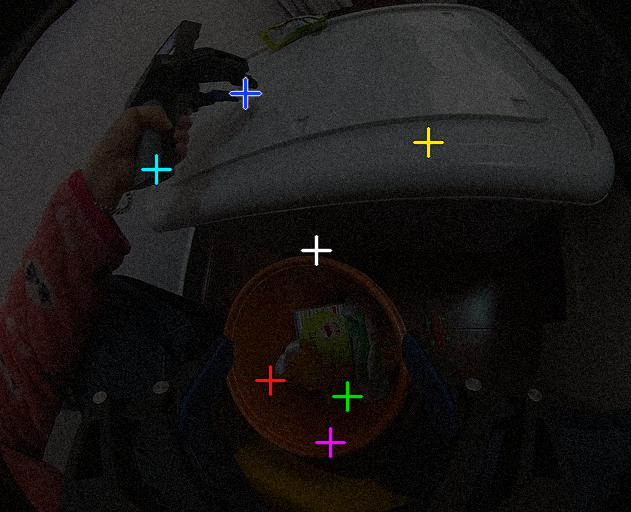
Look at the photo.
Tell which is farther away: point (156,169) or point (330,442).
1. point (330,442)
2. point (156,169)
1

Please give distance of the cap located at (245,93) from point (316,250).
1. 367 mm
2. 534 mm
1

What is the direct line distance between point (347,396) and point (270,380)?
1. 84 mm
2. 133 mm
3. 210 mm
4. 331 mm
2

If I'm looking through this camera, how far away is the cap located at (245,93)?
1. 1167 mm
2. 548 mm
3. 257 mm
3

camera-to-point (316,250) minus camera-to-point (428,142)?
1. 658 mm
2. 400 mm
2

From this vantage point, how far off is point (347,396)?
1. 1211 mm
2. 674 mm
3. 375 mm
3

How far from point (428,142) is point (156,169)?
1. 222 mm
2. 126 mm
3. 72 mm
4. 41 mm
1

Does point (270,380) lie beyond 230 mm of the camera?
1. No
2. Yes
2

